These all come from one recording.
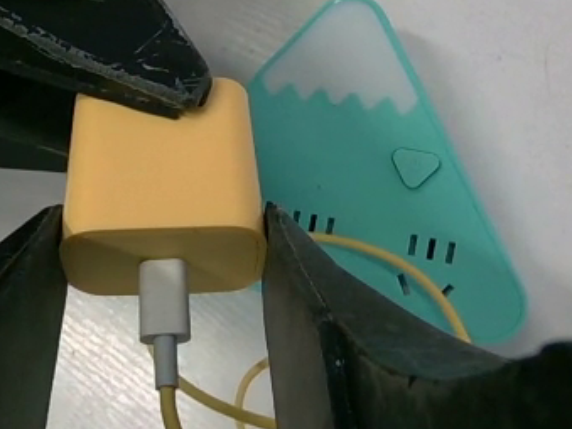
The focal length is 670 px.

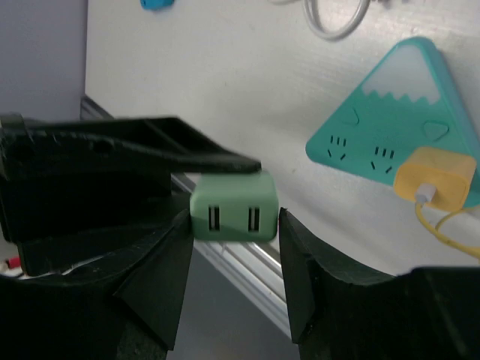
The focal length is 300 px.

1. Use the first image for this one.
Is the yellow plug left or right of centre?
left
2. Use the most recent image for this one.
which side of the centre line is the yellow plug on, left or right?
right
